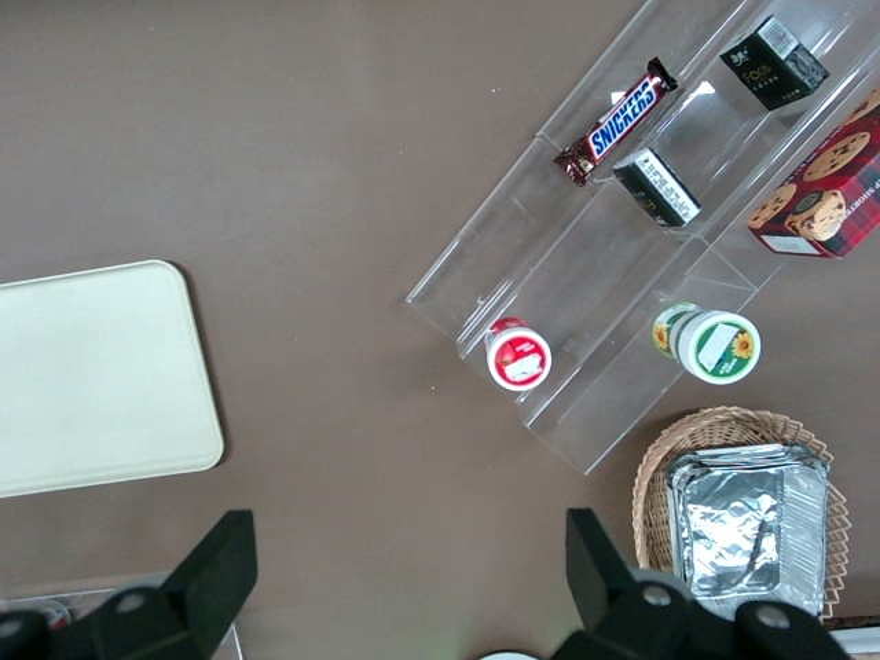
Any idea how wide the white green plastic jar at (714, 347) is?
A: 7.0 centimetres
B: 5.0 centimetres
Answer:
B: 5.0 centimetres
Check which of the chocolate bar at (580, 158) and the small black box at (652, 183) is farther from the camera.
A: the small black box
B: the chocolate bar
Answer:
B: the chocolate bar
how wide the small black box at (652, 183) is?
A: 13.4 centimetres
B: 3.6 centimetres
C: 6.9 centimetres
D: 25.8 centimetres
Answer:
B: 3.6 centimetres
